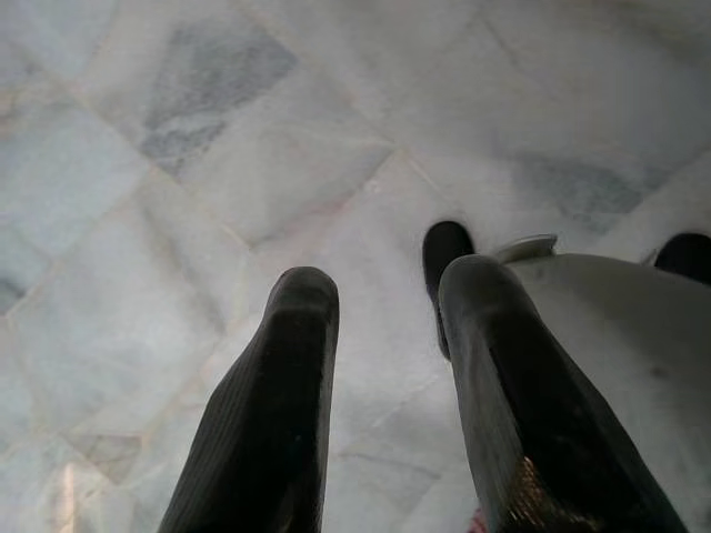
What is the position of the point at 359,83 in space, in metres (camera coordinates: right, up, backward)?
(0.001, 0.247, -0.617)

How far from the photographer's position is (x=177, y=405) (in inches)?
28.02

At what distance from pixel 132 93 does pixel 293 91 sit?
0.243 meters

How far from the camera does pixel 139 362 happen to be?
0.710 m

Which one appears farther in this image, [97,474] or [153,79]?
[97,474]

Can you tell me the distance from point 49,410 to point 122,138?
0.466 meters

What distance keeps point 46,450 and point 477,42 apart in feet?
3.043

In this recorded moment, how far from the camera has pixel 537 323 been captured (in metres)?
0.077

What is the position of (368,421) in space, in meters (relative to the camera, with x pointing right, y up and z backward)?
(0.014, -0.236, -0.674)

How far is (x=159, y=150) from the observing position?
66.3cm

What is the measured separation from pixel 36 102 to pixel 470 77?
643 millimetres

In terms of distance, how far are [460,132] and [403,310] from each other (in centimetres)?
25.8

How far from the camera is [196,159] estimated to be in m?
0.658

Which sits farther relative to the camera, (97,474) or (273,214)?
(97,474)

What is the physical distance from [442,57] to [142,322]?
0.589 m

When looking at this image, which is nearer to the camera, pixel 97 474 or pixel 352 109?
pixel 352 109

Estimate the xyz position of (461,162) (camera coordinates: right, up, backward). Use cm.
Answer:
(14.0, 13.8, -61.5)

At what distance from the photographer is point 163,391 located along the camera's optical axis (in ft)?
2.332

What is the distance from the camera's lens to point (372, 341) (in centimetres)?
65.8

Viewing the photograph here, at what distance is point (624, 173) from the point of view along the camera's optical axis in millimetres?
597

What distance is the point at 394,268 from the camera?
0.642 m
